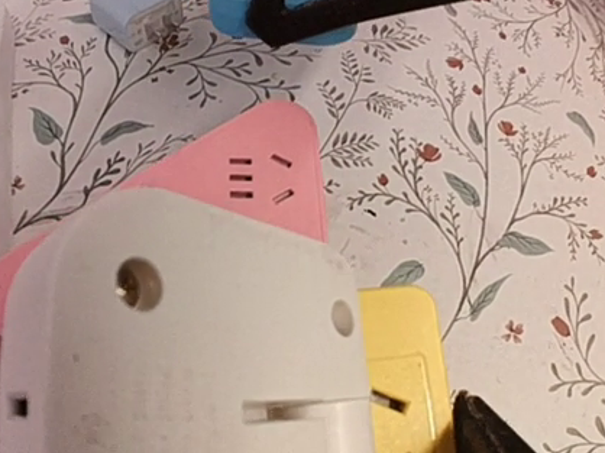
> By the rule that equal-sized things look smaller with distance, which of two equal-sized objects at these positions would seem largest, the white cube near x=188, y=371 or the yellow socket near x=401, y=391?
The white cube.
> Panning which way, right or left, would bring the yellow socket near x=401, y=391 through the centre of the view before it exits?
Right.
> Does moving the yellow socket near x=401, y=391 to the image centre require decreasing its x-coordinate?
Yes.
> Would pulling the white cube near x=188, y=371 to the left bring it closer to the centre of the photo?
No.
